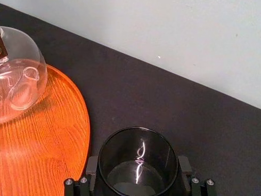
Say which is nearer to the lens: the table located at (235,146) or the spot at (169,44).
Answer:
It's the table located at (235,146).
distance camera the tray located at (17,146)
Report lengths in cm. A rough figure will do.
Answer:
It's roughly 24cm from the lens.
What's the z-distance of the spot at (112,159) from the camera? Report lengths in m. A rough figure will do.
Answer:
0.20m.
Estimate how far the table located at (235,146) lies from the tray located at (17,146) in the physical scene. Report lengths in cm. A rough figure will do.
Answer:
About 26cm.
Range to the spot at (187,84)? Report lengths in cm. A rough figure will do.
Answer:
Roughly 33cm.
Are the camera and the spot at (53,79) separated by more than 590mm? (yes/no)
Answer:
no
